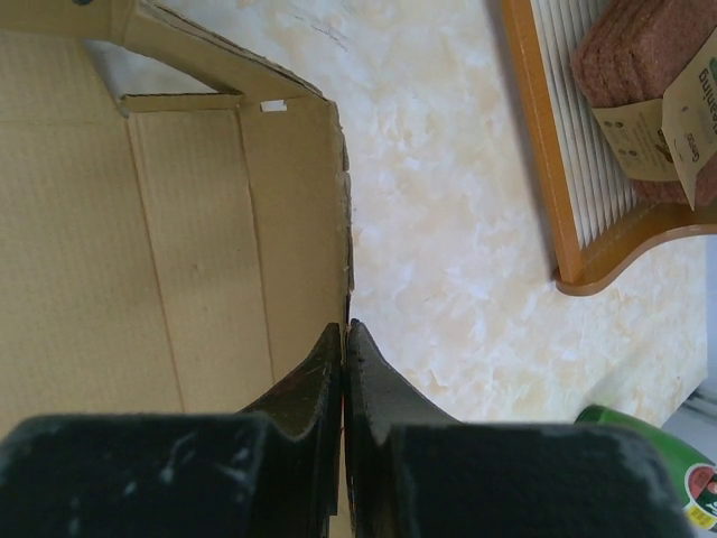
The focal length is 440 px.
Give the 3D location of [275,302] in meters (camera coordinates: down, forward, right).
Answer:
(0.015, 0.230, -0.043)

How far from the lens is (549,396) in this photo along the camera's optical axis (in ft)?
1.343

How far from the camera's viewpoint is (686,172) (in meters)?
0.295

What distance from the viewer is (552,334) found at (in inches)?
15.40

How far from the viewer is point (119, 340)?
0.211m

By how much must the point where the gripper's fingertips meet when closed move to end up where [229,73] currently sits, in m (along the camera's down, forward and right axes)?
(-0.104, 0.035, -0.051)

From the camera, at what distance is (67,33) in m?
0.174

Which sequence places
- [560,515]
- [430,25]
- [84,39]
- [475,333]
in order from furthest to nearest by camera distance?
[475,333] > [430,25] > [84,39] > [560,515]

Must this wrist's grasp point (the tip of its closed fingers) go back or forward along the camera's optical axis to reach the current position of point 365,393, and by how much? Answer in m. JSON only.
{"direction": "back", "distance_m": 0.062}

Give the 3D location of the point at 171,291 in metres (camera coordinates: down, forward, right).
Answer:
(0.009, 0.216, -0.092)

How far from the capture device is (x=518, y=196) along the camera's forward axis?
33.2 cm

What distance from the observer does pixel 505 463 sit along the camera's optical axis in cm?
3.2

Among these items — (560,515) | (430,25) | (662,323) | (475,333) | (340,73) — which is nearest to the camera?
(560,515)

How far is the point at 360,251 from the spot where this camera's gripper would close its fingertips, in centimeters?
12.8

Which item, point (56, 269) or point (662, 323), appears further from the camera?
point (662, 323)

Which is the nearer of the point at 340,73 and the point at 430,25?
the point at 340,73

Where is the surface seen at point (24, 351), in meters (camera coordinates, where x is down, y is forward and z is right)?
(0.036, 0.196, -0.151)

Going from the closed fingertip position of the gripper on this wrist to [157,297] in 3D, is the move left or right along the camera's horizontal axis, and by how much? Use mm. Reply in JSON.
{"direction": "left", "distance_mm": 95}

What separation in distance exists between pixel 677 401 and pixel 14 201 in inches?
27.61

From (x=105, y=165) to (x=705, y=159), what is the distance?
38.1 cm

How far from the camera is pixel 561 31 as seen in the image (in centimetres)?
30.3

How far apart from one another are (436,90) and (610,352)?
33.7 cm

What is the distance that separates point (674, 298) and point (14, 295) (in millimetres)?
598

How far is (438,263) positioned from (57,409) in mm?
234

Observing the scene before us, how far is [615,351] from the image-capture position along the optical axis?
45.4 cm

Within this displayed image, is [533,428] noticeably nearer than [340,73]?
Yes

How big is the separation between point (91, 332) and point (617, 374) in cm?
48.9
